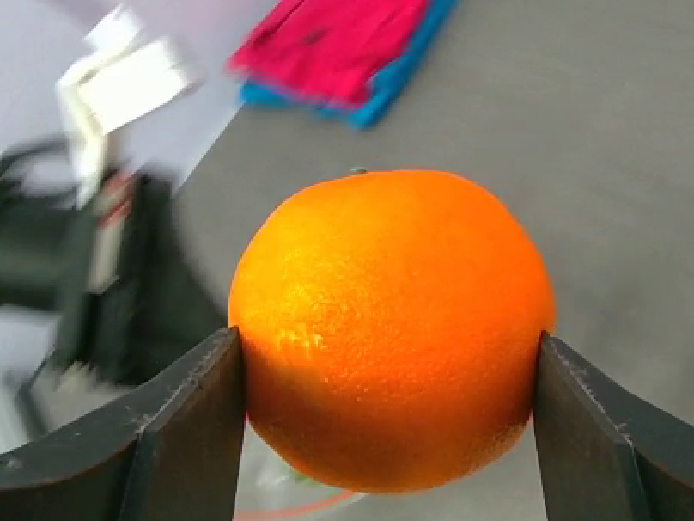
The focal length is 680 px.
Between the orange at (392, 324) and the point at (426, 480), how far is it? 3 cm
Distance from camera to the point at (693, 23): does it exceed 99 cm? nope
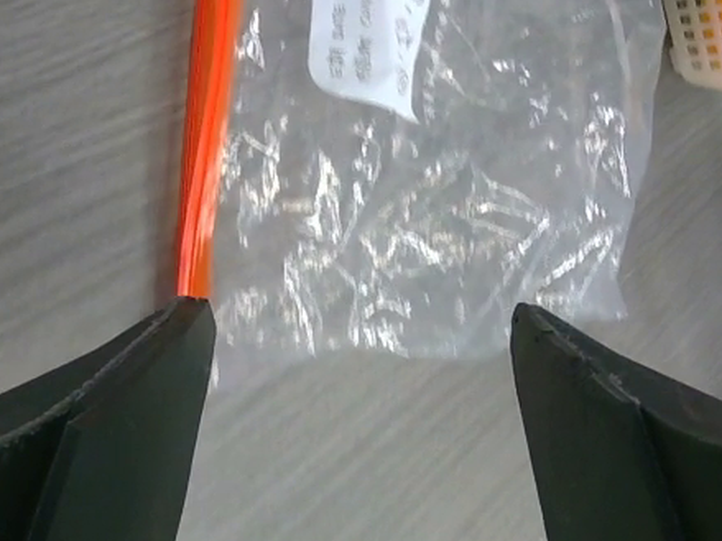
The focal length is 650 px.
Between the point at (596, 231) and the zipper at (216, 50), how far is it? 26 cm
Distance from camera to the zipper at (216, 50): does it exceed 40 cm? nope
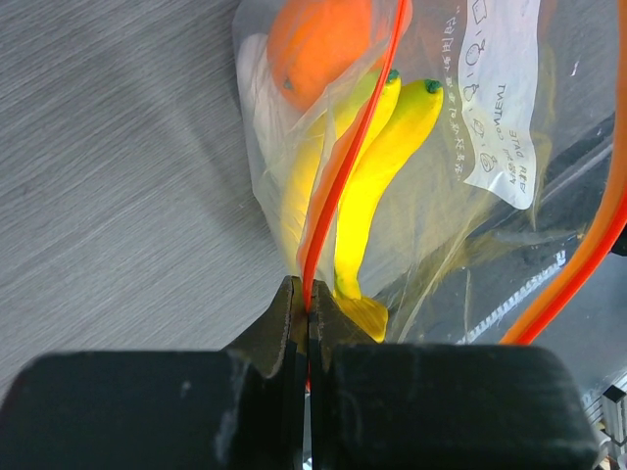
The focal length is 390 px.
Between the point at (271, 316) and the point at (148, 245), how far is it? 25 cm
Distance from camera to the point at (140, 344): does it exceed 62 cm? nope
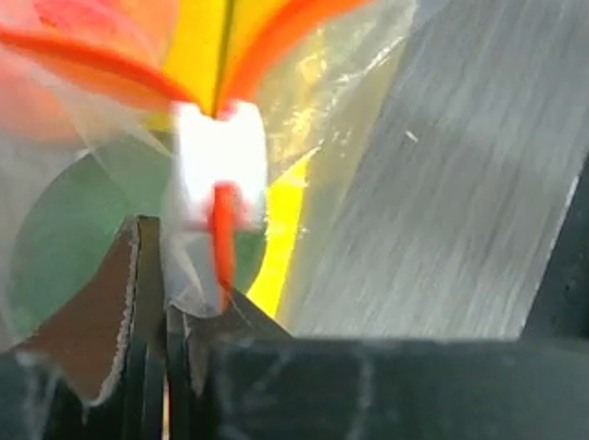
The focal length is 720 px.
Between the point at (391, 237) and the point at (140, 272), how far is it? 30 cm
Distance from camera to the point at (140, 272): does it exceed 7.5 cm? yep
